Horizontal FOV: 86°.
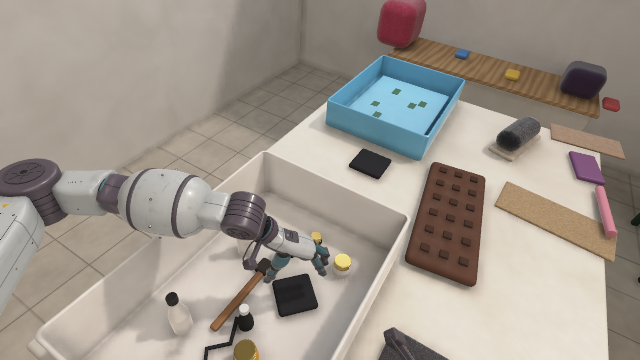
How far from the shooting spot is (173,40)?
2372 millimetres

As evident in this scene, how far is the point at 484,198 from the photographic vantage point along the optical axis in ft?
4.417

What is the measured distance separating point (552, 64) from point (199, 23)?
2692 millimetres

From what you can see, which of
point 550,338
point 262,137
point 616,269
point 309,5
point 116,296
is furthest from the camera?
point 309,5

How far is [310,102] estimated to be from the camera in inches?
129.09

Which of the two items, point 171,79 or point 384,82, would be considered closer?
point 384,82

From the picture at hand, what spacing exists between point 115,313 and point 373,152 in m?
1.057

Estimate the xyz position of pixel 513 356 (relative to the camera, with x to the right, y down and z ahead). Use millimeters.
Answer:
(506, 462, 907)

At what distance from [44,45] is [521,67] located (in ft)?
9.802

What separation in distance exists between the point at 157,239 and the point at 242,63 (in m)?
2.524

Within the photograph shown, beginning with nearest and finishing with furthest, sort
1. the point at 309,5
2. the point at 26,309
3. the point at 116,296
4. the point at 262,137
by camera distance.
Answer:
the point at 116,296
the point at 26,309
the point at 262,137
the point at 309,5

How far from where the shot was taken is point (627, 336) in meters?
1.794

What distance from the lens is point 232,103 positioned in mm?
3158

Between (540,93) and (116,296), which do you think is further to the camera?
(540,93)

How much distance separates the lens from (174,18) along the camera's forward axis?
2311 mm

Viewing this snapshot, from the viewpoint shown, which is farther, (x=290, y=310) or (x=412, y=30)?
(x=412, y=30)

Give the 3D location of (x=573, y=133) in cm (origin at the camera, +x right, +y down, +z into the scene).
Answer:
(127.1, -23.3, 173.7)

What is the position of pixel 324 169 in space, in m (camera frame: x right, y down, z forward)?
(0.018, -0.042, 1.399)

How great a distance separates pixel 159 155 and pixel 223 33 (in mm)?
1082

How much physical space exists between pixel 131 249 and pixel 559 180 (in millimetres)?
2162

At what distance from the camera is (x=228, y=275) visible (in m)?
1.005

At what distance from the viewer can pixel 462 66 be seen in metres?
2.488

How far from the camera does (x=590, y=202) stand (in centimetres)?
137.7
